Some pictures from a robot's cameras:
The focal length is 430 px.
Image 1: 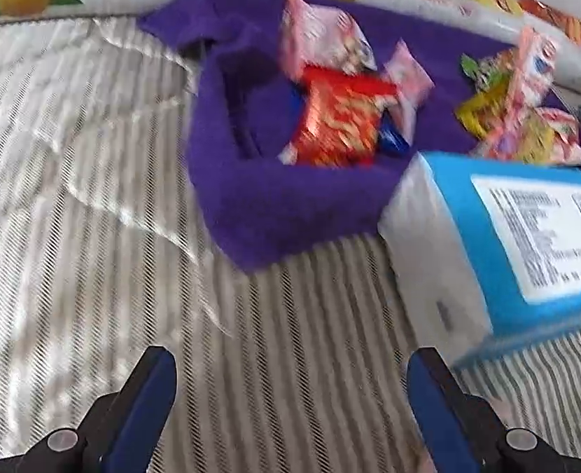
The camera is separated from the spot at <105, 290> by 7.0 in.
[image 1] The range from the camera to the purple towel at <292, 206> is 7.5 in.
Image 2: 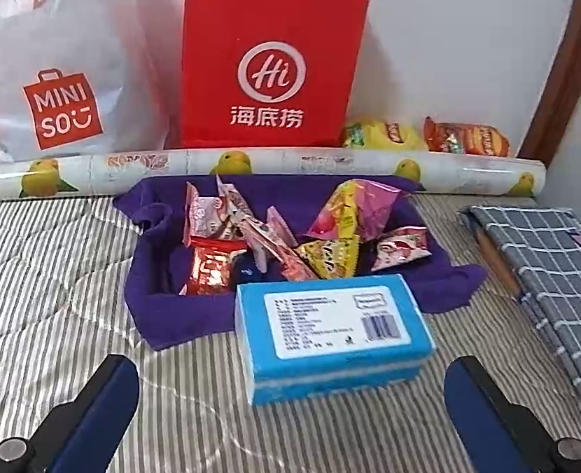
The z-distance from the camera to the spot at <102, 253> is 17.8 in.
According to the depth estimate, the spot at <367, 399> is 14.1 in from the camera.
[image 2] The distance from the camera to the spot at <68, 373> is 13.0 in.
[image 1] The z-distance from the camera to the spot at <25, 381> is 5.7 in.
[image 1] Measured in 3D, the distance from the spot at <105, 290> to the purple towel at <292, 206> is 3.6 in.
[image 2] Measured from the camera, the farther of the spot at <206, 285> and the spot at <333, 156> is the spot at <333, 156>.
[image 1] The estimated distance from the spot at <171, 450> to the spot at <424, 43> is 14.9 in.
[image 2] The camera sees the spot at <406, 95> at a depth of 28.0 in.
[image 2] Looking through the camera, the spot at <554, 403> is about 14.5 in away.
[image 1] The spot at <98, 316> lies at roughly 6.7 in from the camera.
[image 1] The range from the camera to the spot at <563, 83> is 17.7 in.
